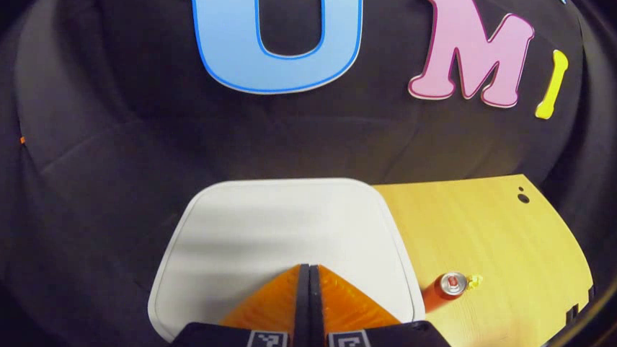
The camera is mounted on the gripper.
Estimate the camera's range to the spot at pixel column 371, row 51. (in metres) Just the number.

0.354

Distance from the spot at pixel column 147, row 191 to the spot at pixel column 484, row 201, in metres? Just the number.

1.073

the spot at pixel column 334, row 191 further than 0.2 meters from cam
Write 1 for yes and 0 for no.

1

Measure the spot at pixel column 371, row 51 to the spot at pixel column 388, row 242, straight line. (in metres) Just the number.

0.365

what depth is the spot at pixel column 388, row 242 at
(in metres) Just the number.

0.181

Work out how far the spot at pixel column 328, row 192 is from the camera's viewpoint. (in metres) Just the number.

0.244

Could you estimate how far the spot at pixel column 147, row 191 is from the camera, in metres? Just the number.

0.580

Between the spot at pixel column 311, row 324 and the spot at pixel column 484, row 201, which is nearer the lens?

spot at pixel column 311, row 324

